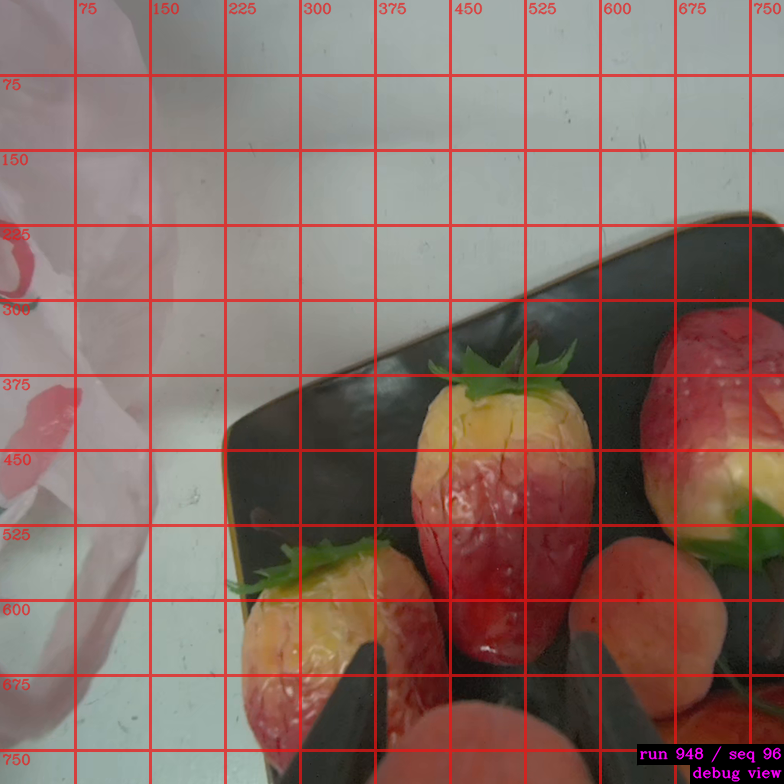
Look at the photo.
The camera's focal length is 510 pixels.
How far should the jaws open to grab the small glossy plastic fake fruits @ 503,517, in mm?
49 millimeters, roughly.

